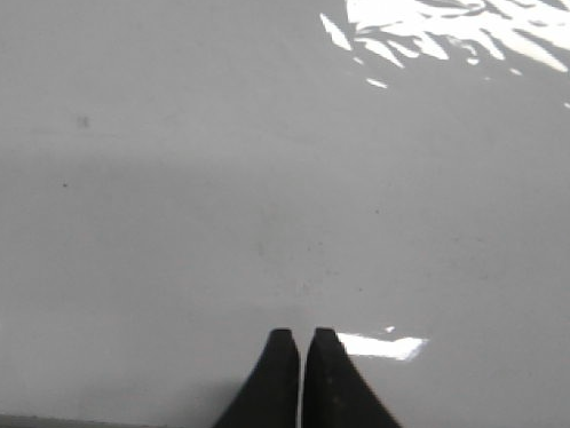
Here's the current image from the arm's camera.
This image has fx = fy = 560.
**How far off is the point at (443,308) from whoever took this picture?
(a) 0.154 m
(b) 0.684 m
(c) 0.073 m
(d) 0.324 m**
(a) 0.154 m

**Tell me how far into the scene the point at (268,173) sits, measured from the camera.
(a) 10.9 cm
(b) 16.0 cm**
(b) 16.0 cm

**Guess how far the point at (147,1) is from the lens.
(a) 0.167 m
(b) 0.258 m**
(a) 0.167 m

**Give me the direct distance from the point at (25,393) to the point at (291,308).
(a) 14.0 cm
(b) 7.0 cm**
(b) 7.0 cm

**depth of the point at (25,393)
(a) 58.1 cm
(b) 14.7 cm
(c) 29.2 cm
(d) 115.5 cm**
(b) 14.7 cm

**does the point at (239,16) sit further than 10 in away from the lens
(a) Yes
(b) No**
(b) No

